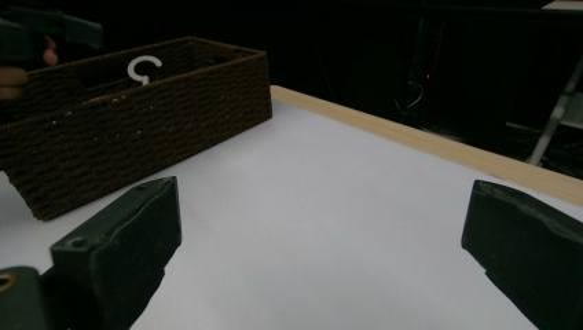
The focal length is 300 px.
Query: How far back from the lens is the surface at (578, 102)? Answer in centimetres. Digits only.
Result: 133
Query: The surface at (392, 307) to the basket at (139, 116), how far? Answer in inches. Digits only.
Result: 14
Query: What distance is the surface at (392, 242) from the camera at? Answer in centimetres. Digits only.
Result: 31
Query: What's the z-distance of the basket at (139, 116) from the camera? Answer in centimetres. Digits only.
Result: 39
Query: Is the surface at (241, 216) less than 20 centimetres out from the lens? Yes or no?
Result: no
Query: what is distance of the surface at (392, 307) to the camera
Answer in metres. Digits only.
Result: 0.25
